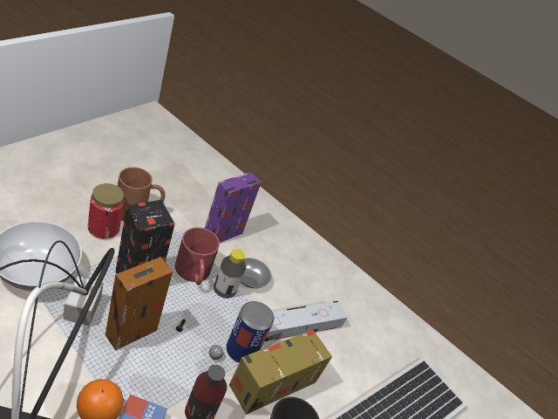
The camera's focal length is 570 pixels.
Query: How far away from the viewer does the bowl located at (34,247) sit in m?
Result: approximately 1.16 m
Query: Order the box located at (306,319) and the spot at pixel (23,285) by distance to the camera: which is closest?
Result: the spot at pixel (23,285)
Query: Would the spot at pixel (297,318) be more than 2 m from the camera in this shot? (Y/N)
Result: N
